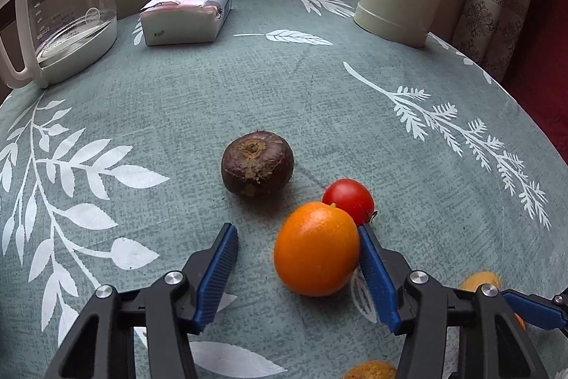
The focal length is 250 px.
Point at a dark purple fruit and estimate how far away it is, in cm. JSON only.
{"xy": [257, 162], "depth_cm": 12.6}
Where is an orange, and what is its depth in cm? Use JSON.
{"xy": [318, 244], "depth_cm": 9.1}
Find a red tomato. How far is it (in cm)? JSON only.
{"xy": [348, 194], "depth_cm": 12.2}
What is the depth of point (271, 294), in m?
0.108
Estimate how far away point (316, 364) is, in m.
0.088
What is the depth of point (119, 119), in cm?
15.9
